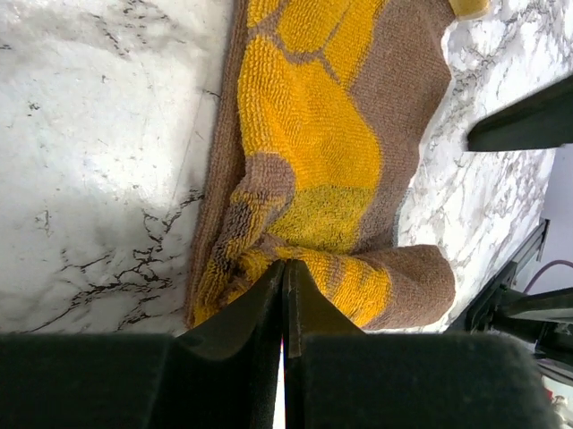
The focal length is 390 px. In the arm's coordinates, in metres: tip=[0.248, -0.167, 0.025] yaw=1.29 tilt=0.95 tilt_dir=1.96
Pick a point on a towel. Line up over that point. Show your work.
Towel: at (337, 73)
Where the gripper would land: (250, 253)
Error right in the image ≈ 0.037 m
Error up in the image ≈ 0.070 m
Image right, in the arm's axes = (cos(yaw), sin(yaw)) = (cos(1.29), sin(1.29)) = (0.277, 0.961)
Image up, in the arm's axes = (-sin(yaw), cos(yaw)) = (-0.961, 0.277)
Move = error right × image right + error up × image up = 0.037 × (0.277, 0.961) + 0.070 × (-0.961, 0.277) = (-0.057, 0.055) m
Goal = tip + move = (0.248, -0.167) + (-0.057, 0.055) = (0.191, -0.112) m
Length of the move = √((-0.057)² + 0.055²) = 0.079 m
Lined up before moving (within 0.02 m)? 0.079 ≥ 0.02, so no
